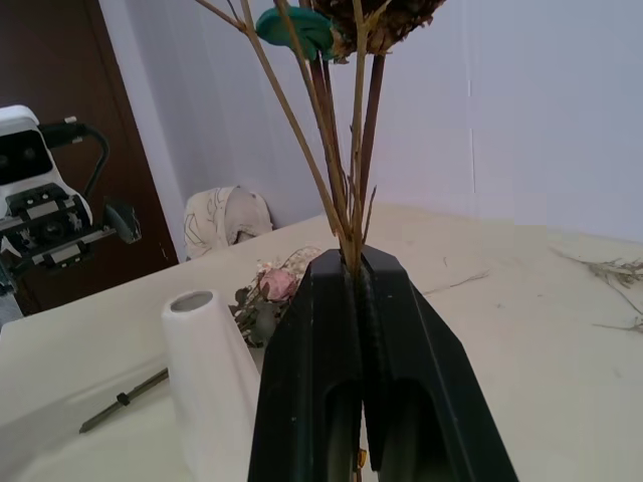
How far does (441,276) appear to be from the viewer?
0.559 meters

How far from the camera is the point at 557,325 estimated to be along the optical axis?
412mm

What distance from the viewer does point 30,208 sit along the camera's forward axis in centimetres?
26.7

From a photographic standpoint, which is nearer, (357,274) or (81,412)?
(357,274)

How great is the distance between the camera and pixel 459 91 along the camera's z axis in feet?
2.299

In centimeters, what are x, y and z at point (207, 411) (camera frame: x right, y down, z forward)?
(-7.5, 11.9, 27.4)

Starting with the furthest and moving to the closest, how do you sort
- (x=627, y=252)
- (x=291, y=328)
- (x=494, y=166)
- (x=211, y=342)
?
(x=494, y=166) > (x=627, y=252) > (x=211, y=342) > (x=291, y=328)

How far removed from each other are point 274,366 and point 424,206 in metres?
0.836

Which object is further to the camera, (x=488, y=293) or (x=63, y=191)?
(x=488, y=293)

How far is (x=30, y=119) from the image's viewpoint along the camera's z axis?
261mm

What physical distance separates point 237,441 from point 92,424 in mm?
210

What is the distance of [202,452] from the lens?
28.1 centimetres

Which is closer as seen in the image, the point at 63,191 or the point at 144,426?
the point at 63,191

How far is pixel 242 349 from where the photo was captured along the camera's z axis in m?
0.282

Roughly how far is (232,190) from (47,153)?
3.175 ft

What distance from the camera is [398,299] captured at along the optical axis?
71 mm

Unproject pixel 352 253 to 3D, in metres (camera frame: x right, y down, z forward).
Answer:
(0.008, 0.003, 0.087)

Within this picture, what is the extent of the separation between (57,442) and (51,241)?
9.14 inches

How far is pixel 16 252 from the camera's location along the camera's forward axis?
0.264 m

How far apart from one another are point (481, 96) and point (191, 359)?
629 mm

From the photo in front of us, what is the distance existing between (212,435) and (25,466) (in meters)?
0.223

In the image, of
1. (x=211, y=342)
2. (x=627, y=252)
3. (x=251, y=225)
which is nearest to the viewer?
(x=211, y=342)

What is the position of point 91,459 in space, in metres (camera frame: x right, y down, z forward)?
(-0.201, 0.197, 0.354)
